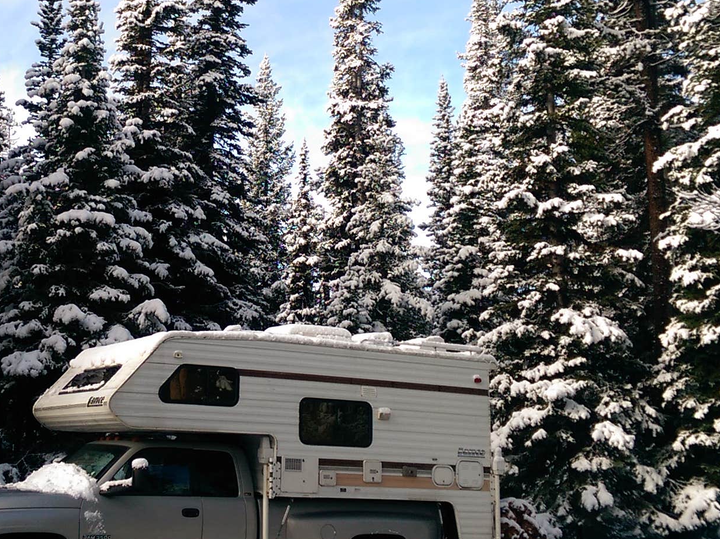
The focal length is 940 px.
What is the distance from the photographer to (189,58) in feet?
81.1

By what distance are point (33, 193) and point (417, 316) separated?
1223 cm

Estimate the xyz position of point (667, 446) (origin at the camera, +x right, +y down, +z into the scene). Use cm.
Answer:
(624, 362, 2106)

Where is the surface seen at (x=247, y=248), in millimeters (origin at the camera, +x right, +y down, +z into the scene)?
(-3012, -551, 24938)

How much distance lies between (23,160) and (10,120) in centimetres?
1492

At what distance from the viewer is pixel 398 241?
2675 cm

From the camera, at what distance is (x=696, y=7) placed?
1741cm

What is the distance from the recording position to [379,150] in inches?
1106

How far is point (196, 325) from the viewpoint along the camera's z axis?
21840 millimetres

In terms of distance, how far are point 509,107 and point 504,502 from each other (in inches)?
373

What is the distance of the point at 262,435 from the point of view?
11.8 metres

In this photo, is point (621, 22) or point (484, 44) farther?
point (484, 44)

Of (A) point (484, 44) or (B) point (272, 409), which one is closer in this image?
(B) point (272, 409)

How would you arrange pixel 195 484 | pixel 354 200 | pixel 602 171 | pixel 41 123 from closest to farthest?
pixel 195 484
pixel 41 123
pixel 602 171
pixel 354 200

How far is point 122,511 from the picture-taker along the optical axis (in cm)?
1073

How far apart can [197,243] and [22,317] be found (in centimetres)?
511

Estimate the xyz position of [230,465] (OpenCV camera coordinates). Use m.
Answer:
(-1.63, 2.43, 11.76)

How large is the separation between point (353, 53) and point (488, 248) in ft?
27.0

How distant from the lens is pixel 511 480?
22.1 m

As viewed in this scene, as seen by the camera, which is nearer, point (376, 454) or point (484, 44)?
point (376, 454)

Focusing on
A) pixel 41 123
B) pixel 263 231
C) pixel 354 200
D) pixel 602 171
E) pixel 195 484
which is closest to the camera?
pixel 195 484

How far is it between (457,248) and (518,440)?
9.57m

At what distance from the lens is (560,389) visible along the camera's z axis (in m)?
20.1
